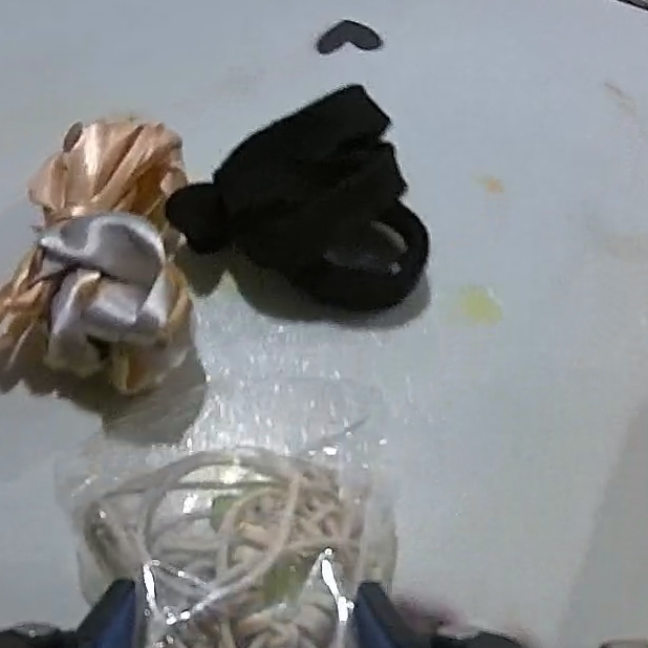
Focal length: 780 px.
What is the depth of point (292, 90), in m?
0.308
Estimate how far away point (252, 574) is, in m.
0.137
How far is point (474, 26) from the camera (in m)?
0.330
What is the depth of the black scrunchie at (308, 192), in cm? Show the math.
Real size ~ 6.3 cm
Edges: (259, 132), (352, 309)
Size in the image = sqrt((352 - 259)**2 + (309 - 132)**2) = 200 px
Distance = focal length * real size / size in the image = 780 * 6.3 / 200 = 24.6 cm
